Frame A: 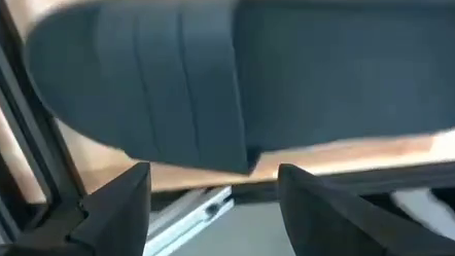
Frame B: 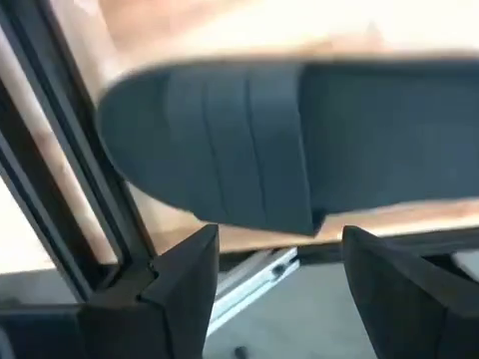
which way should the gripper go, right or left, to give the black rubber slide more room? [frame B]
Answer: left
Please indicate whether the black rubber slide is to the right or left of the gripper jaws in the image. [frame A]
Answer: right
